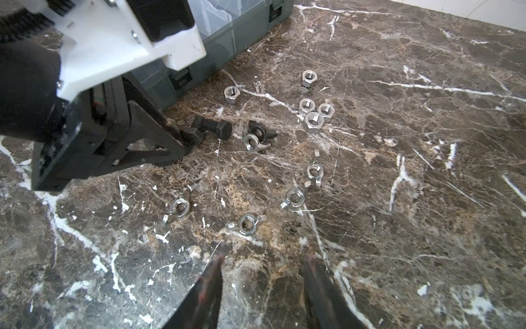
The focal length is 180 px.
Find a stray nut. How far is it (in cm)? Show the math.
Position in the image: (313, 121)
Edge pixels: (308, 132), (318, 112)
Apparent size = √((318 − 308)² + (132 − 112)²) = 22 px
Physical size ≈ 2.8 cm
Distance from the camera = focal length × physical size ÷ apparent size = 180 × 2.8 ÷ 22 = 22.9 cm
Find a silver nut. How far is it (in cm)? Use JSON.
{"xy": [309, 77], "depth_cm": 27.3}
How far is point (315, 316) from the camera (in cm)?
8.0
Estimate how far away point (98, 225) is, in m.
0.193
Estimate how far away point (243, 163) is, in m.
0.221
